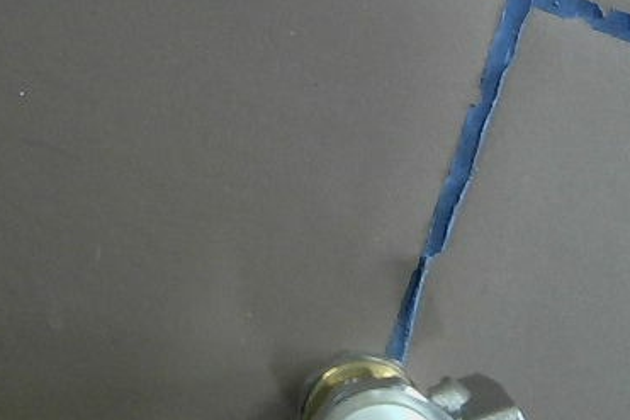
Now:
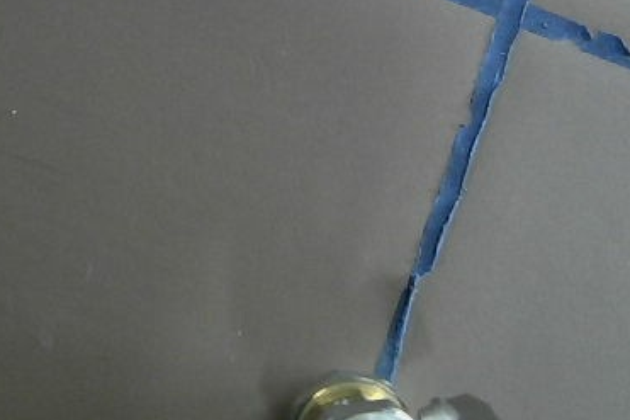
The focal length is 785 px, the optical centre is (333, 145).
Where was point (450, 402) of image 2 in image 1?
[461, 381]
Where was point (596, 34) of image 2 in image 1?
[609, 12]
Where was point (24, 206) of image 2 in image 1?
[33, 189]
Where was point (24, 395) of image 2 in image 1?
[35, 377]
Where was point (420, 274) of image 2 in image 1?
[430, 255]
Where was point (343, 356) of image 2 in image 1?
[354, 336]
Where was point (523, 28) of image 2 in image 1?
[534, 5]
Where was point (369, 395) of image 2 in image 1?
[379, 373]
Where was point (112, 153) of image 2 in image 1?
[121, 135]
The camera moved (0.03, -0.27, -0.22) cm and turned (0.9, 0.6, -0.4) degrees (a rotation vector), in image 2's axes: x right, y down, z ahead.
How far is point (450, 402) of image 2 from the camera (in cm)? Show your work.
Match in image 1: (461, 381)
Lens distortion: small
Without the rotation = (461, 381) rotated by (-0.9, -0.6, 0.4) degrees = (451, 395)
Shift in y = 395 - 402 = -7 px, too small to triangulate
Depth ≈ 28.0 cm
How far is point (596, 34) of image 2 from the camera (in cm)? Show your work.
Match in image 1: (609, 12)
Lens distortion: small
Without the rotation = (609, 12) rotated by (-0.9, -0.6, 0.4) degrees = (600, 27)
Shift in y = 27 - 34 = -7 px, too small to triangulate
Depth ≈ 29.9 cm
